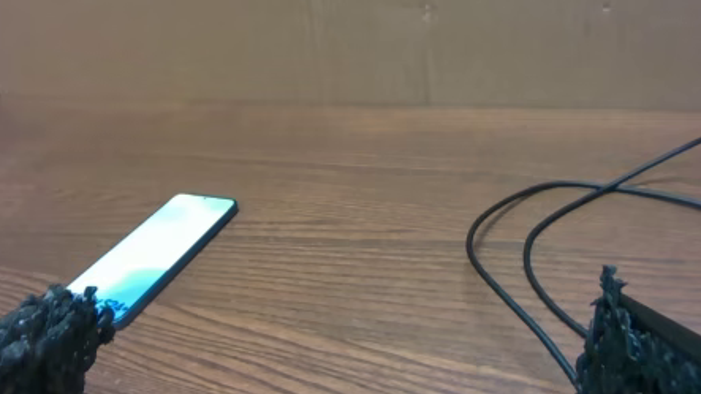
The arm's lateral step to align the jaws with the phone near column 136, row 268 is 6.7 inches left.
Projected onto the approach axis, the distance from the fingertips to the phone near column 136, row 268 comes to 10.0 inches.
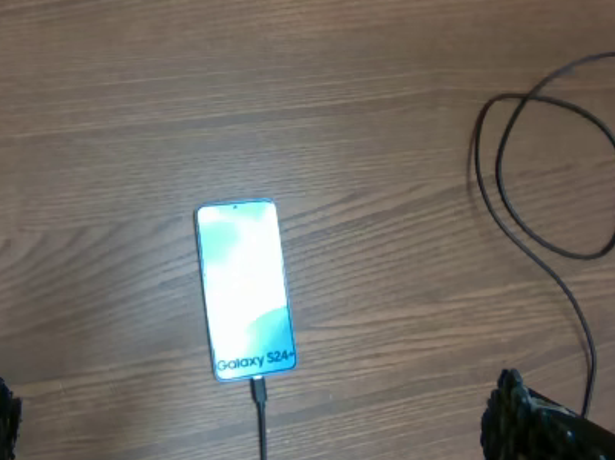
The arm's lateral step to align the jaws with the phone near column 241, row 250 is 0.6 inches left.
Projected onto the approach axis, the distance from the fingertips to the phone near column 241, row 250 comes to 13.1 inches.
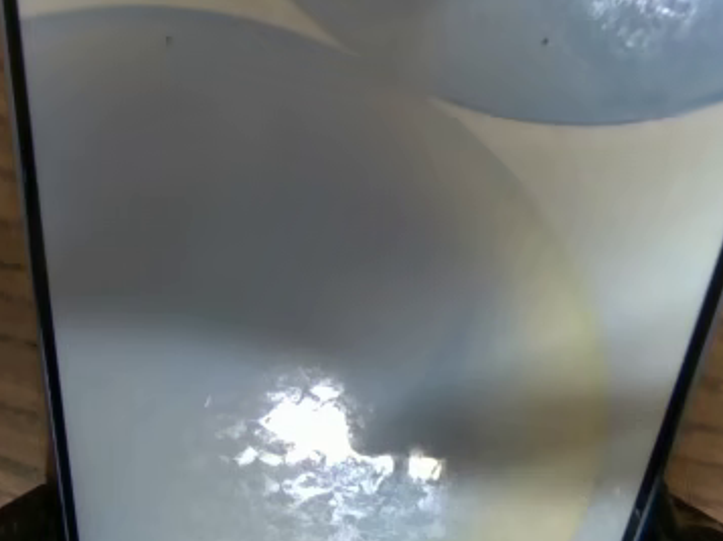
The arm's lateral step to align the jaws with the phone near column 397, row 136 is 0.2 inches right.
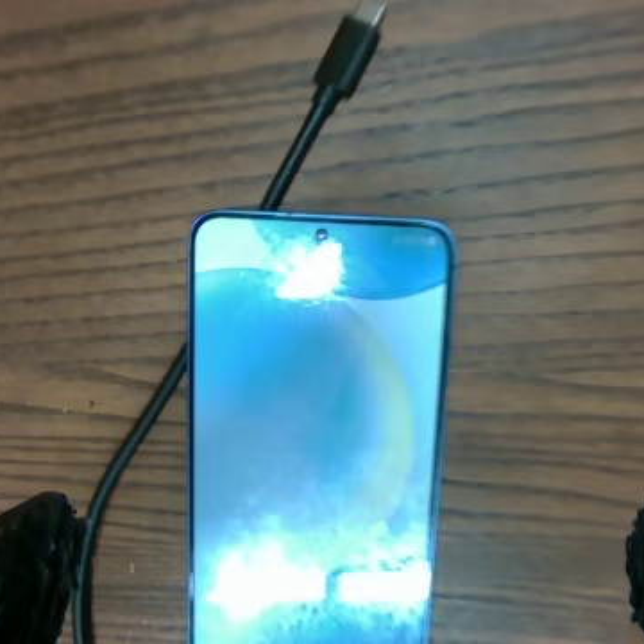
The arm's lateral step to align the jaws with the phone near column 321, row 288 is 0.5 inches left.
